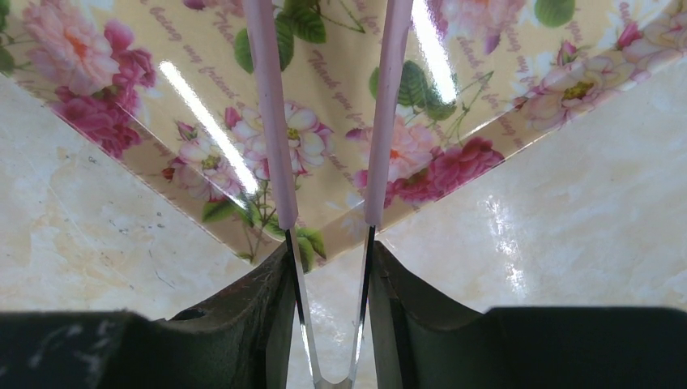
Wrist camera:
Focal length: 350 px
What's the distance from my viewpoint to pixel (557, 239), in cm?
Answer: About 18.6 cm
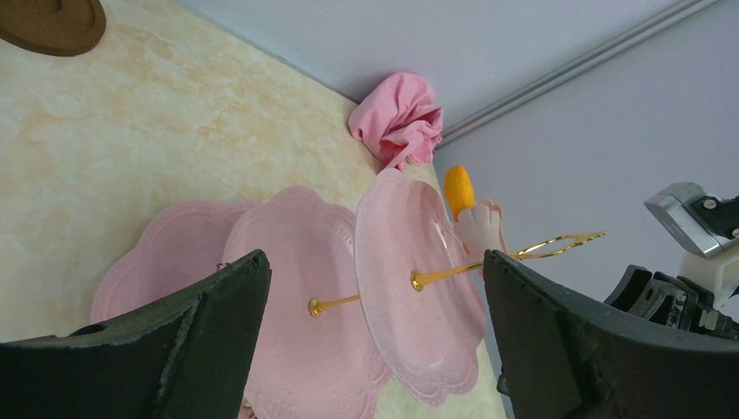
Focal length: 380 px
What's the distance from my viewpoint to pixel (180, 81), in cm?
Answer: About 42.2 cm
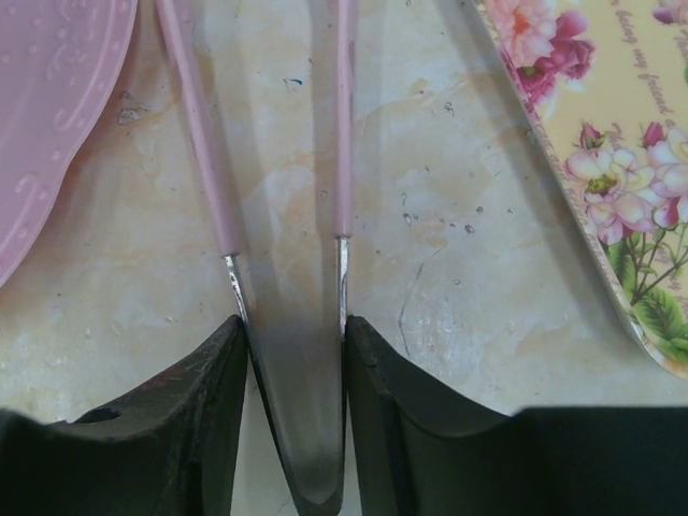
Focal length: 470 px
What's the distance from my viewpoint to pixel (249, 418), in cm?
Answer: About 14.8 cm
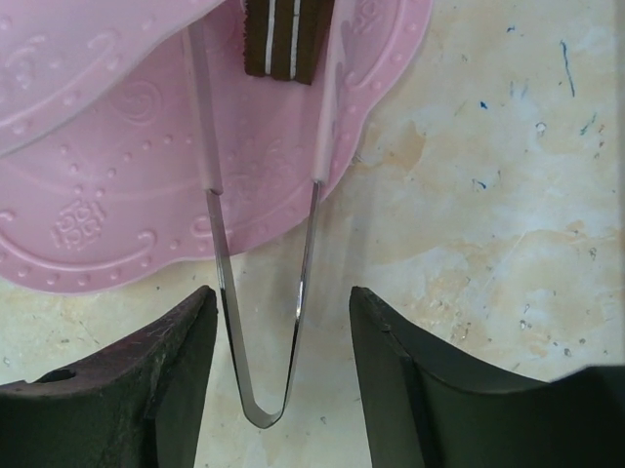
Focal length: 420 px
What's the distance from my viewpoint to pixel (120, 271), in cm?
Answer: About 17.2 cm
